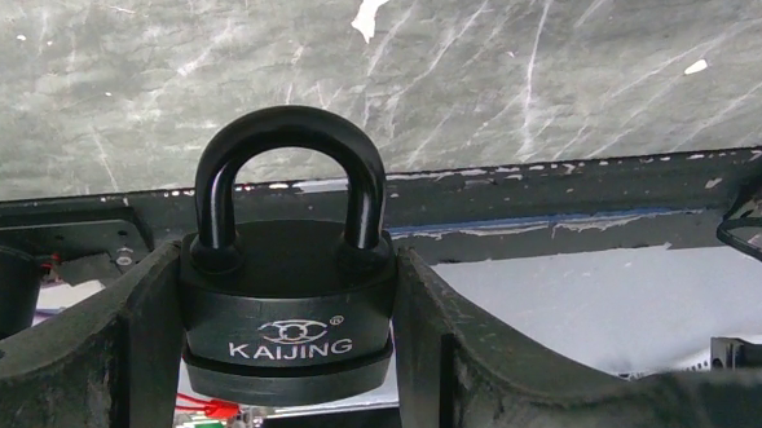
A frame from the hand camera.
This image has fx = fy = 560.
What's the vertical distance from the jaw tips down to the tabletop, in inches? 5.1 inches
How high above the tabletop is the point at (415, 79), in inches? 0.0 inches
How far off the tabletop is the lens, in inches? 7.9 inches
